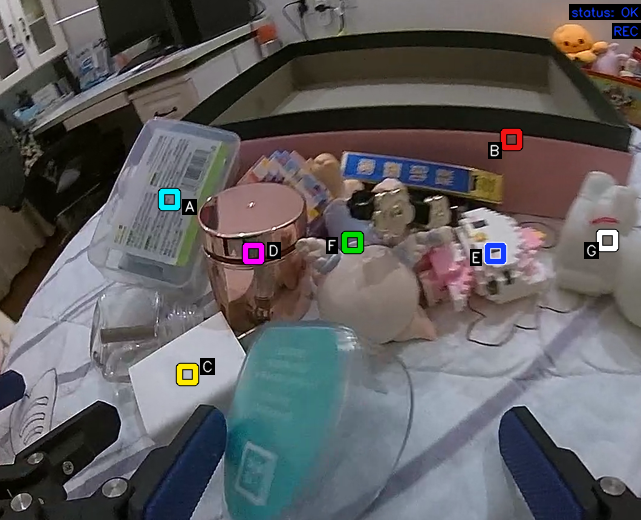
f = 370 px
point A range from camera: 18 cm
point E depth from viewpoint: 13 cm
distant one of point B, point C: point B
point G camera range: 11 cm
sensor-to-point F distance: 15 cm
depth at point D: 14 cm
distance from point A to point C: 9 cm
